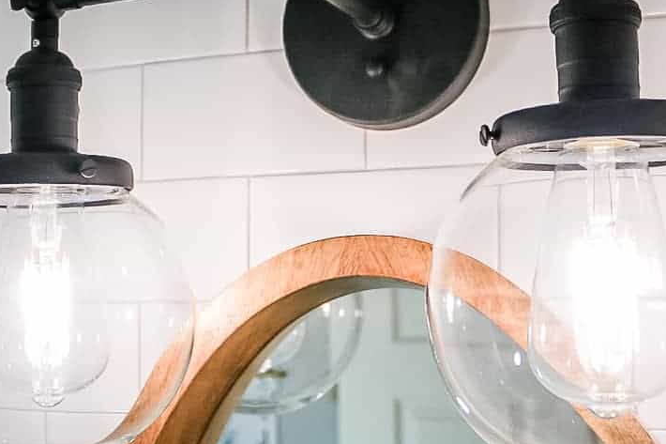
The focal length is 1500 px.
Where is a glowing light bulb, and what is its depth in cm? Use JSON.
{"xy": [604, 284], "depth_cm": 61.6}
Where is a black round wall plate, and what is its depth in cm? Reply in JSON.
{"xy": [403, 53], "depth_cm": 84.2}
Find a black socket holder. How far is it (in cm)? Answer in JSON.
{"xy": [597, 55], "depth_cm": 62.2}
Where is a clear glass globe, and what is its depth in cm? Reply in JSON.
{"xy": [612, 307], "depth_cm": 61.3}
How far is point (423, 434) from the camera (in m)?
1.071
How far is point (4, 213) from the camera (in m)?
0.714
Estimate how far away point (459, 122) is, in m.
0.849
